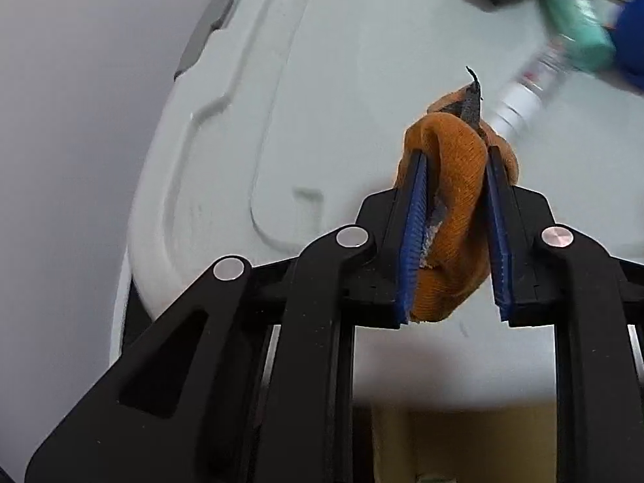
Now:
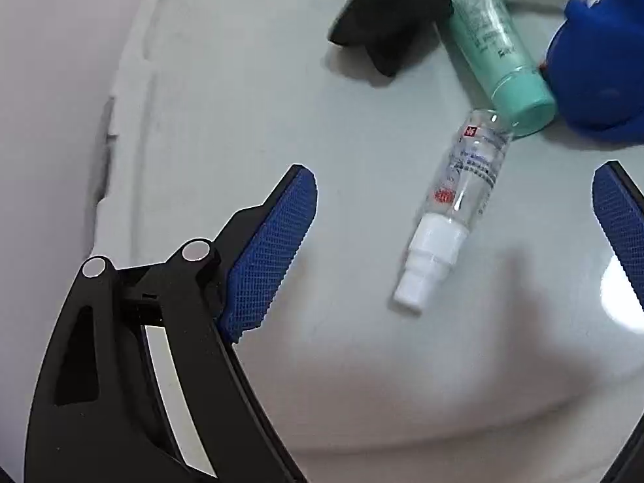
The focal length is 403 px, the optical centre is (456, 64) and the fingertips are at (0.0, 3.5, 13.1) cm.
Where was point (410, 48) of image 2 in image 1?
out of view
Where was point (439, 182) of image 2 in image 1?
[524, 70]
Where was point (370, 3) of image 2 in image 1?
out of view
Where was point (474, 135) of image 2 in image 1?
[555, 48]
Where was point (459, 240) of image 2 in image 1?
[534, 108]
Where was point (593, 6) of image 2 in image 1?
out of view
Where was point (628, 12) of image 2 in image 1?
out of view
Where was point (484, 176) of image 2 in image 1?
[556, 76]
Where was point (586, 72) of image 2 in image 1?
[639, 32]
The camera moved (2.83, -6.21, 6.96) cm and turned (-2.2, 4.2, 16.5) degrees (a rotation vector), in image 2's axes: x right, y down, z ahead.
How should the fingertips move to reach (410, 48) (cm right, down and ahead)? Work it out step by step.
In image 1: out of view, so can't triangulate
Depth: about 22.5 cm
Right of the camera = (x - centre x) * depth / focal length = (410 - 456) * 22.5 / 403 = -2.6 cm
Down from the camera = (y - centre y) * depth / focal length = (48 - 64) * 22.5 / 403 = -0.9 cm
Offset = (right, down, depth) - fingertips = (-2.6, -0.9, 22.5) - (0.0, 3.5, 13.1) = (-2.6, -4.4, 9.4) cm
Is that point where the fingertips would close? no
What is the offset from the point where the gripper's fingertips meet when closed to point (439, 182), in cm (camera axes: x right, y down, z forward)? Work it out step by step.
In image 1: (524, 70)
Lens distortion: small
Without the rotation = (524, 70) rotated by (2.2, -4.2, -16.5) degrees = (491, 40)
Parallax in y = 40 - 182 = -142 px
Pixels from centre = 40 - 64 = -24 px
Depth = (focal length * move down - pixels from centre * move ahead) / parallax = (403 * (-6.21) - (-24) * 6.96) / (-142) = (-2502.63 - (-167.04)) / (-142) = -2335.59 / (-142) = 16.4 cm
Right of the camera: about -0.7 cm
Down from the camera: about 5.0 cm
Offset = (right, down, depth) - fingertips = (-0.7, 5.0, 16.4) - (0.0, 3.5, 13.1) = (-0.7, 1.5, 3.3) cm
Is that point where the fingertips would close? no
